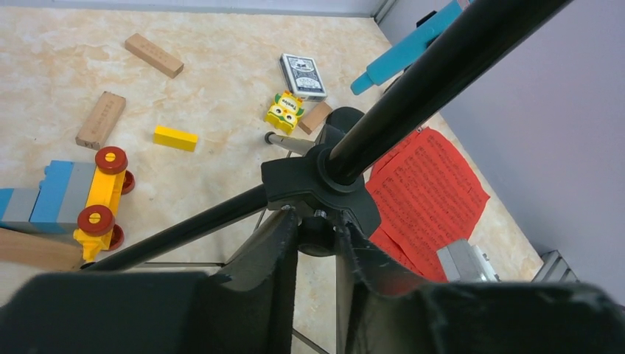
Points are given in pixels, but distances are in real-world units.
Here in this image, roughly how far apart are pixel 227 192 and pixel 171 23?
300 mm

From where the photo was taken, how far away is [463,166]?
66.7 centimetres

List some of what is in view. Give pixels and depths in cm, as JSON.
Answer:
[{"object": "hub knob", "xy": [317, 234], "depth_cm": 14.6}, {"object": "tripod hub", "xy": [309, 173], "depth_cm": 16.2}]

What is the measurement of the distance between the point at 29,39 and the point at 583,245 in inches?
39.73

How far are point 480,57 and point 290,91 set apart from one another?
466 mm

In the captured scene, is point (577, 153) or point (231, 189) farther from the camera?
point (577, 153)

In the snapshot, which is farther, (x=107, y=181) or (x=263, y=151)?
(x=263, y=151)

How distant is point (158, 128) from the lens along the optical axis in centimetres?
38.8

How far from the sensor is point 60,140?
353 mm

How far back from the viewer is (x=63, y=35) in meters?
0.411

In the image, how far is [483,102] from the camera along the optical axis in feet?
2.400

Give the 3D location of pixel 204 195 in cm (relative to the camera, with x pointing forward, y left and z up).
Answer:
(40.1, 14.3, -2.3)

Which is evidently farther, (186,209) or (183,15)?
(183,15)

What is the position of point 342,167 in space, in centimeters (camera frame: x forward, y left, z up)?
(15.8, -1.2, 0.5)

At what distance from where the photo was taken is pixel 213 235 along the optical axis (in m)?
0.383

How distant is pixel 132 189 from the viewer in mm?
364

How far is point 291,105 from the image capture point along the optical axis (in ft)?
1.695

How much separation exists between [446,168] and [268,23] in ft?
1.483
